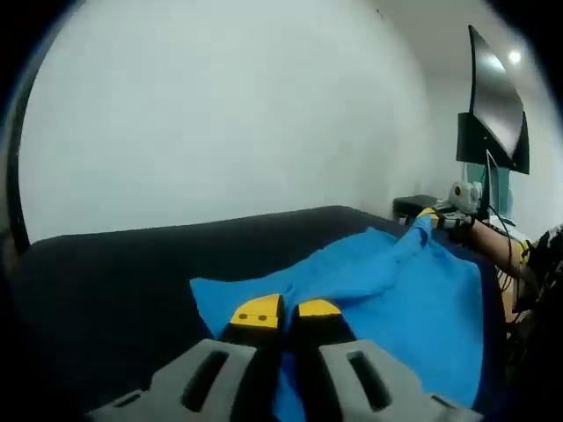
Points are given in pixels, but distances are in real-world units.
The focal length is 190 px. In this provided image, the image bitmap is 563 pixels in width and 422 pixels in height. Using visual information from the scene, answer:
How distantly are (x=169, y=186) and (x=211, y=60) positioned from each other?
0.357 m

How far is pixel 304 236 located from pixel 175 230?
1.022 ft

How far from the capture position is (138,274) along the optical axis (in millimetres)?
211

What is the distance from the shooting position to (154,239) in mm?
330

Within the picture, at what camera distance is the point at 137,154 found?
323mm

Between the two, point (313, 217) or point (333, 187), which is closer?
point (313, 217)

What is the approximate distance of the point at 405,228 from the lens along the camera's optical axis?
0.538 metres

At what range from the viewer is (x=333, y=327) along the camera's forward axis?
67 millimetres

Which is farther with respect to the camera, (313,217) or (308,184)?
(308,184)

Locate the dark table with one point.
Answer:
(106, 272)

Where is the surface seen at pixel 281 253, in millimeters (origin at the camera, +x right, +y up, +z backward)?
(-5, -80, -344)

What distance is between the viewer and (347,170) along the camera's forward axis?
0.768 m

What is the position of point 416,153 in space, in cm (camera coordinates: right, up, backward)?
(116.6, 50.9, -128.8)

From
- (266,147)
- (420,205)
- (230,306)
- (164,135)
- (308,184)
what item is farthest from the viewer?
(420,205)

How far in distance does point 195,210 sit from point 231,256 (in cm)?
21.6

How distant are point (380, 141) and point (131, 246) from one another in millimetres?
1130

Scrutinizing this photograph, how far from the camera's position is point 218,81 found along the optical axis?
1.251 ft

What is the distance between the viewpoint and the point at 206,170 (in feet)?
1.456
